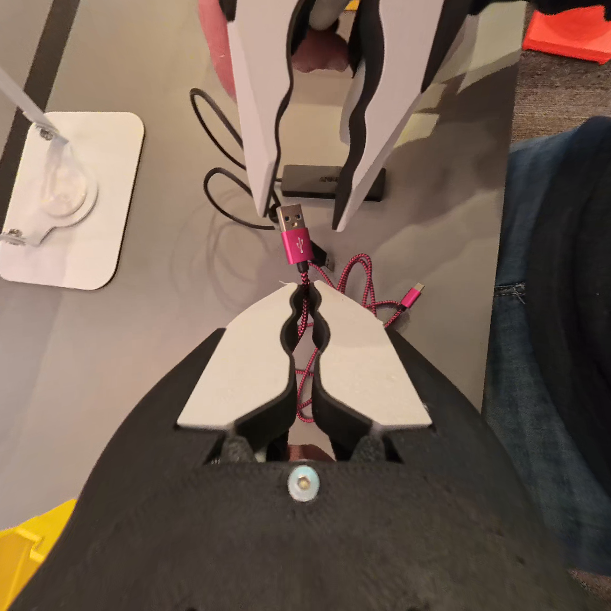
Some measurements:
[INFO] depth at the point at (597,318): 0.198 meters.
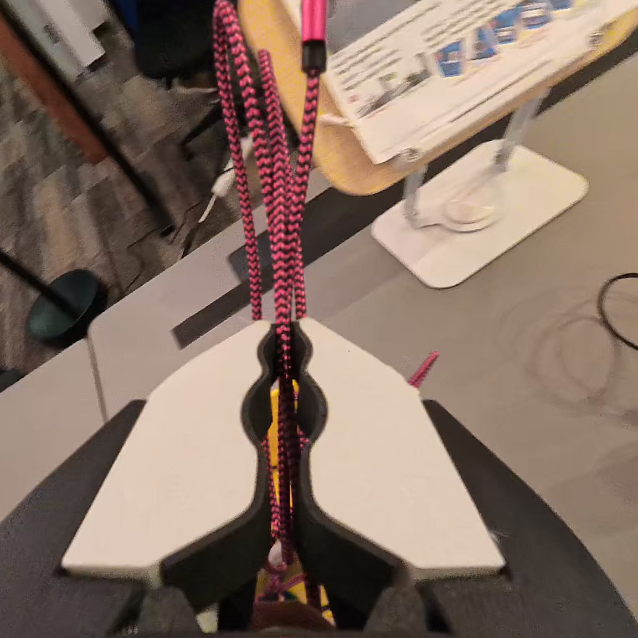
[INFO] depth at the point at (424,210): 0.643 meters.
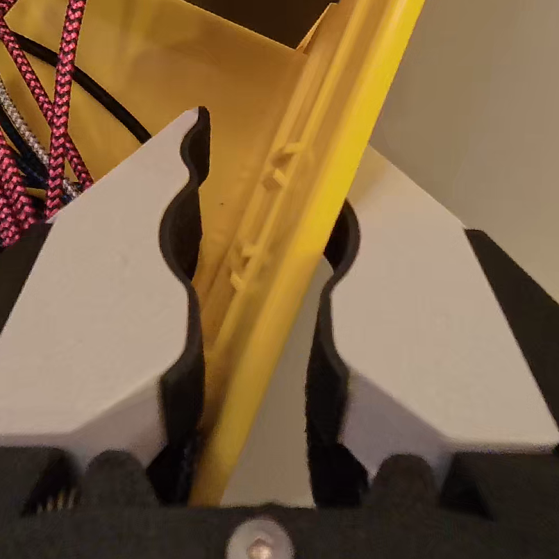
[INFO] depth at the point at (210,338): 0.119 meters.
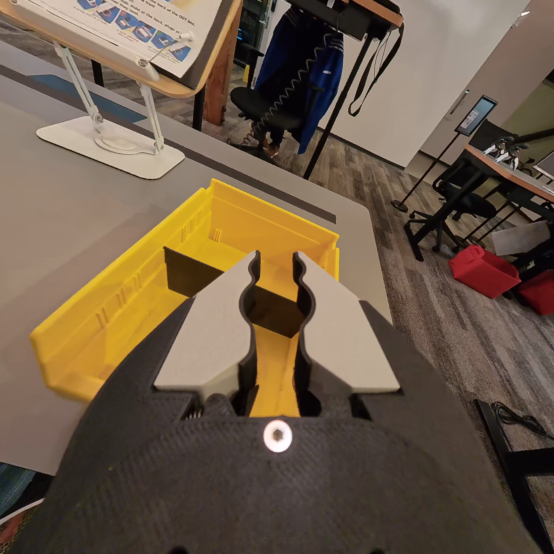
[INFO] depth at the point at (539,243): 2.425 meters.
